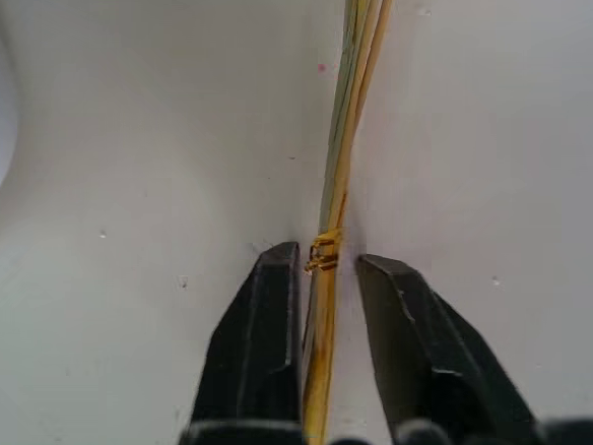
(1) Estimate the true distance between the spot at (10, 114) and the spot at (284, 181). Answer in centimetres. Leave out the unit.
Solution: 7.0
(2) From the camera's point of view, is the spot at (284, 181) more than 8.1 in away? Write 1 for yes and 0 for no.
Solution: 0
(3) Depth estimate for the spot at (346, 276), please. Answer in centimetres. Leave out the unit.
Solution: 10.5
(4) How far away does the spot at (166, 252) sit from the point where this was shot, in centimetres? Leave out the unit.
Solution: 11.1
